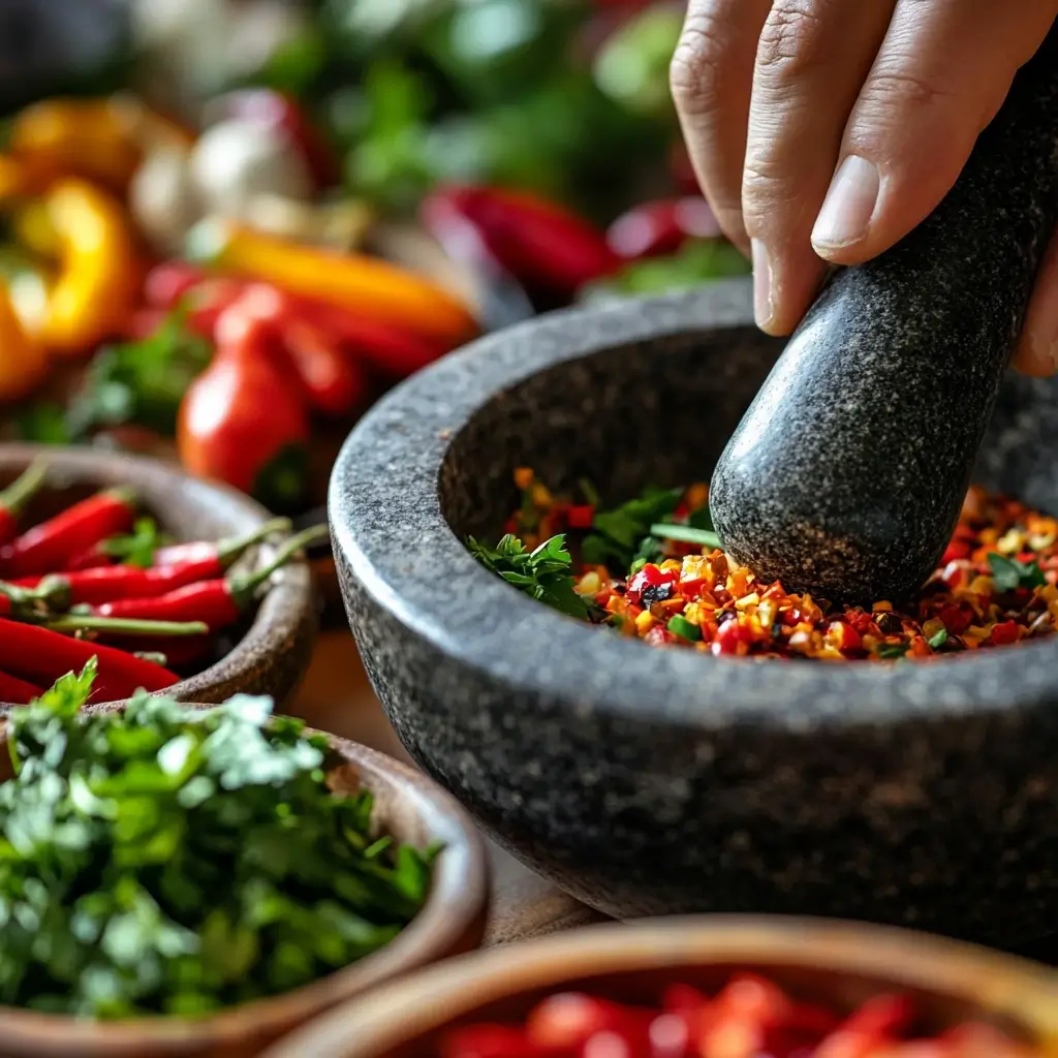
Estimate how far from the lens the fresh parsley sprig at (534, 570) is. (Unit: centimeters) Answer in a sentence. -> Relative to the camera, the fresh parsley sprig at (534, 570) sits at a depth of 50.3 cm.
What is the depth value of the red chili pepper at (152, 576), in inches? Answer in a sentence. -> In this image, the depth of the red chili pepper at (152, 576) is roughly 22.3 in.
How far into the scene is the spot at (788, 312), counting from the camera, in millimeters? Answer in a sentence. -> Seen from the camera, the spot at (788, 312) lies at a depth of 533 mm.
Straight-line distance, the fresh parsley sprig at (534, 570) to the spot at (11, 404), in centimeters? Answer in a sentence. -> Between the fresh parsley sprig at (534, 570) and the spot at (11, 404), the distance is 28.9 cm.
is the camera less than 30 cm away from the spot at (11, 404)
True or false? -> False.
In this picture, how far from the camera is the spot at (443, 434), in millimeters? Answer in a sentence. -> The range from the camera to the spot at (443, 434) is 527 mm.
